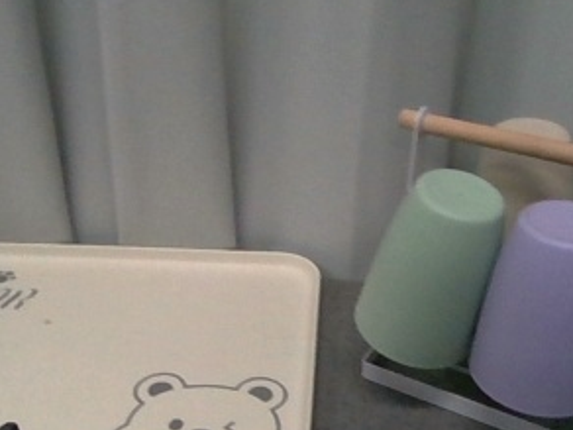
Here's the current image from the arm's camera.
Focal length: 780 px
Point (524, 354) is how far from the camera, in mm? 432 millimeters.
What's the camera's distance to point (12, 48), in mm? 596 millimeters.
Guess how far point (161, 132) is from the lens. In mm, please. 624 millimeters.
If I drew a straight line from point (332, 185) to point (77, 101), how long would it be, in mm? 220 millimeters.
Tell me the distance from the camera to point (77, 101). In mm, please. 643 millimeters.
Point (312, 93) — depth, in mm? 608 millimeters.
Range to point (332, 185), in mm? 642 millimeters.
